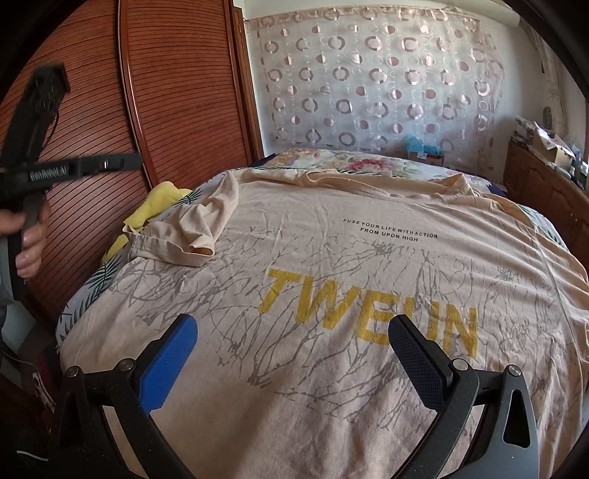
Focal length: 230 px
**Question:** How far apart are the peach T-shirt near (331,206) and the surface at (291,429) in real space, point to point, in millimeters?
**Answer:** 249 mm

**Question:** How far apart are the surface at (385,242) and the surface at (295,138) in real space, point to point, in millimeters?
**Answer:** 2054 mm

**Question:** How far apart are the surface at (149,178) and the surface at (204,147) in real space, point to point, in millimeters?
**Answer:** 334 mm

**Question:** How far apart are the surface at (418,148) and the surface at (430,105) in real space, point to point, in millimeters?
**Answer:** 406 mm

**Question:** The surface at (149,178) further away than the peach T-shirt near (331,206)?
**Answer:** Yep

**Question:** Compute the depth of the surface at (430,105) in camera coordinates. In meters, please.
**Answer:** 1.302 m

